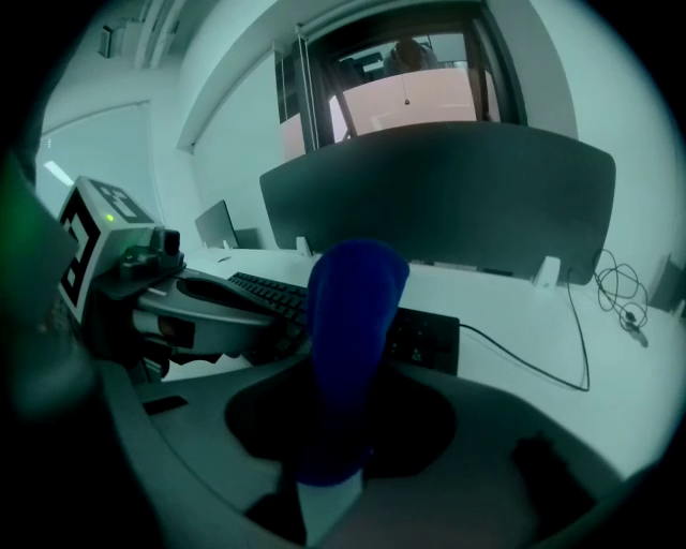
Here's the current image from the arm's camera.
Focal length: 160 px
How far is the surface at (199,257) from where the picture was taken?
31.5 in.
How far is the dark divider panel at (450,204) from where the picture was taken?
8.6 in.
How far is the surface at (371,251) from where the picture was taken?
3.4 in.
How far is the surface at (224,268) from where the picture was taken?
20.2 in.
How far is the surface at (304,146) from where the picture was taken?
22.8 in.
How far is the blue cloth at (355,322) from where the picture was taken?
3.0 in.
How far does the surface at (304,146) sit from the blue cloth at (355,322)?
31.1 in.
